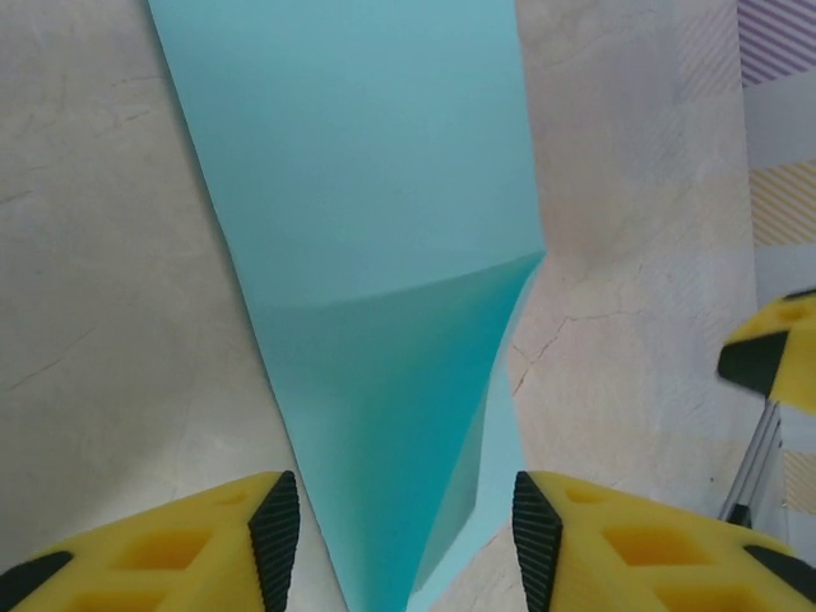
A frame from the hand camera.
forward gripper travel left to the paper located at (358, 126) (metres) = 0.08
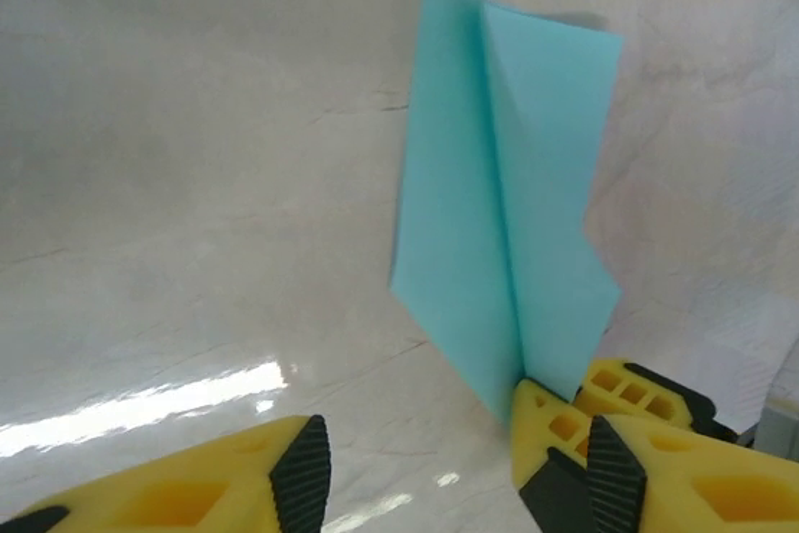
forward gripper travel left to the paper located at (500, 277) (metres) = 0.12
